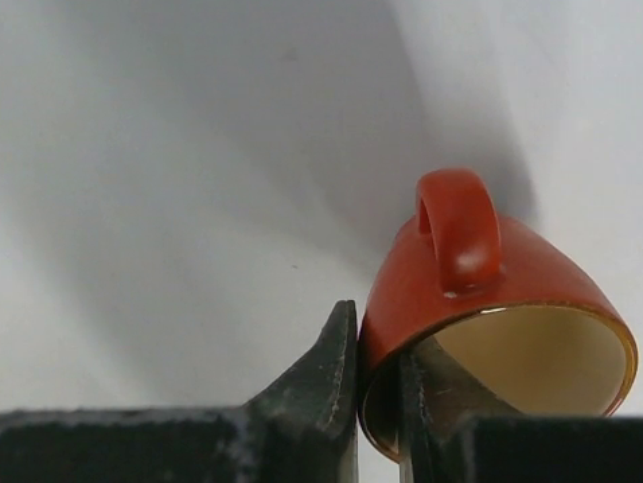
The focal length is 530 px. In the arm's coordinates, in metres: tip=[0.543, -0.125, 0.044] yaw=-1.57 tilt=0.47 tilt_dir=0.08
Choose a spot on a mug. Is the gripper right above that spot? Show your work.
Mug: pixel (468, 281)
Going straight down, the gripper lands at: (379, 311)
Gap right in the image ≈ 0.020 m
Gap up in the image ≈ 0.027 m
Image right, in the arm's axes = (cos(yaw), sin(yaw)) = (cos(-1.57), sin(-1.57)) = (0.001, -1.000)
Image up, in the arm's axes = (-sin(yaw), cos(yaw)) = (1.000, 0.001)
Move = gap right * image right + gap up * image up = 0.020 * (0.001, -1.000) + 0.027 * (1.000, 0.001) = (0.027, -0.020) m
Goal = tip + move = (0.543, -0.125) + (0.027, -0.020) = (0.570, -0.145) m
Distance to move = sqrt(0.027^2 + (-0.020)^2) = 0.034 m
Lined up (within 0.02 m)? 0.034 >= 0.02, so no
